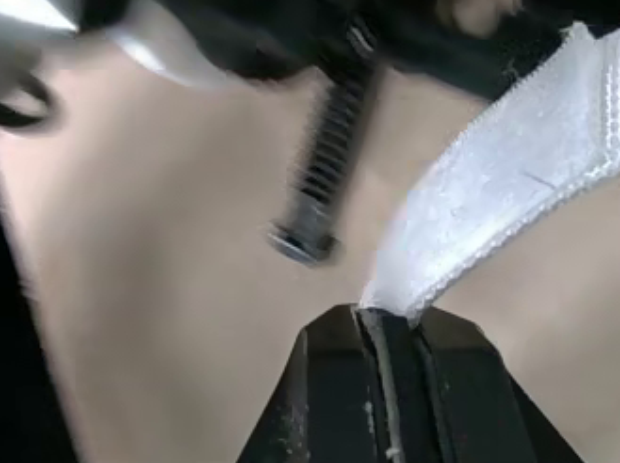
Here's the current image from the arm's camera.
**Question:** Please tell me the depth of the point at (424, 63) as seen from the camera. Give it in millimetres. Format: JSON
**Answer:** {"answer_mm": 117}

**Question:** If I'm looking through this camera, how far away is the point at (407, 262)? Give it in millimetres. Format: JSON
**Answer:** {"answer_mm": 86}

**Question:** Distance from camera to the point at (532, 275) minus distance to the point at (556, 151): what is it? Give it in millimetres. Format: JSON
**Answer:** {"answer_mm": 80}

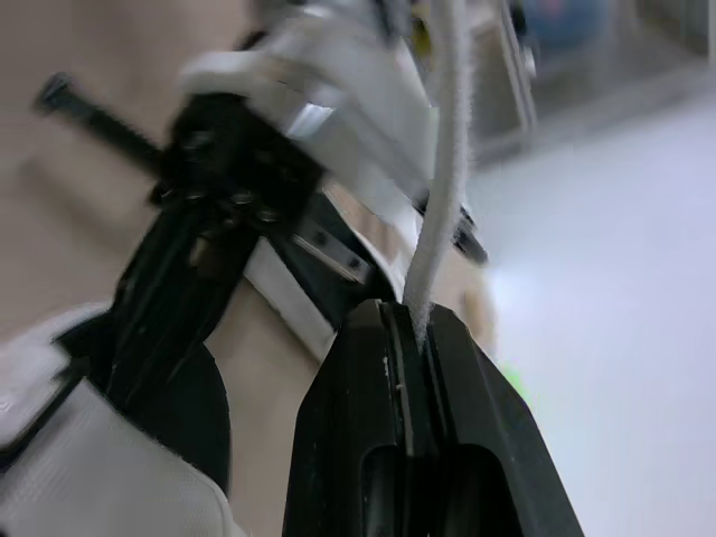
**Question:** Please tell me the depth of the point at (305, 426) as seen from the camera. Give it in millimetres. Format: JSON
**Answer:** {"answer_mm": 64}

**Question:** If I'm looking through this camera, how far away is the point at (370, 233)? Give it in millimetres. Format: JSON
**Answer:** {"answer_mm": 358}

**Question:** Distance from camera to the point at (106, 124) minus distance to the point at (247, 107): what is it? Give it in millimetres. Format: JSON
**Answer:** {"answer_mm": 21}

